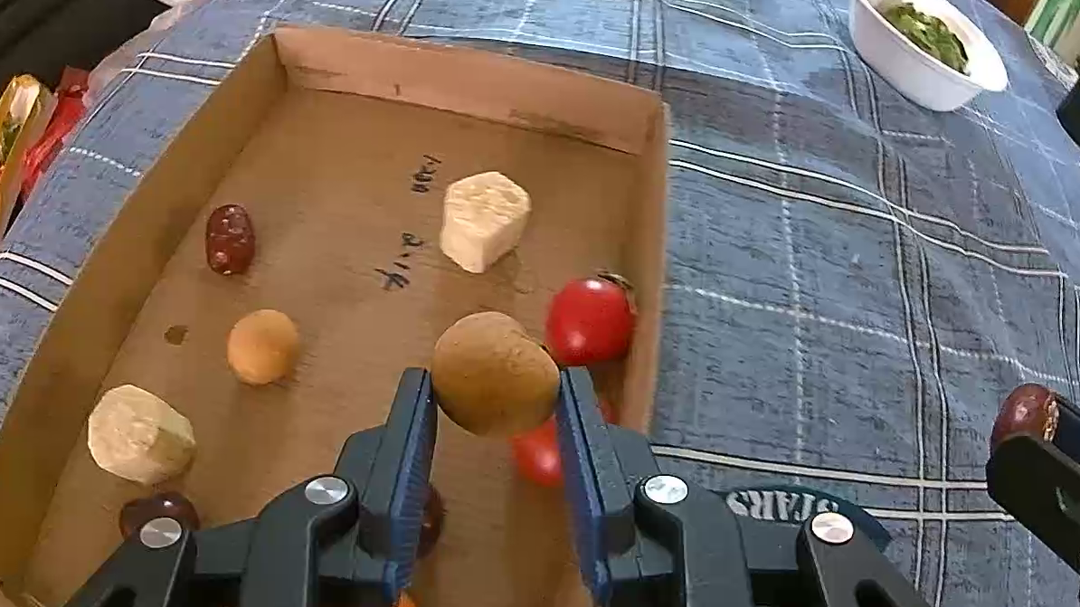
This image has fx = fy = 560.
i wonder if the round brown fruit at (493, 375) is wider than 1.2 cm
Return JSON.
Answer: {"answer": true}
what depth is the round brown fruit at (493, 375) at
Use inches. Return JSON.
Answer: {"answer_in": 4.3}
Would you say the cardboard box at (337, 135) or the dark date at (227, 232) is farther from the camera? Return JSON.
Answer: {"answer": "cardboard box"}
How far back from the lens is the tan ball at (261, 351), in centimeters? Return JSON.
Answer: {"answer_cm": 17.8}
